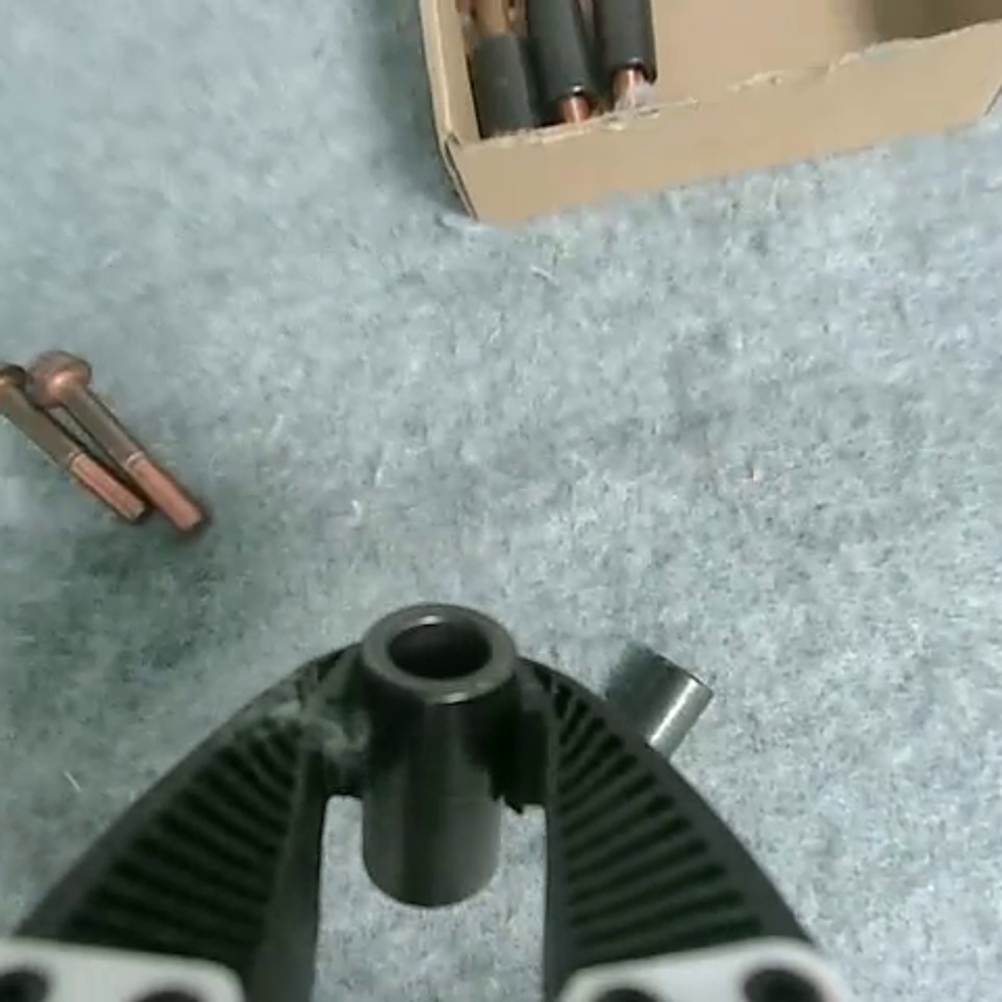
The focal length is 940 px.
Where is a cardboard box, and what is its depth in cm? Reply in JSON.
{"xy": [731, 115], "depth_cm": 26.3}
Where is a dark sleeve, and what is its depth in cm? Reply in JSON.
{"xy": [435, 762], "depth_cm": 11.2}
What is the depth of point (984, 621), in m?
0.250
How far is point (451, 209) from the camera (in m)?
0.306
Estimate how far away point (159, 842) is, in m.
0.089
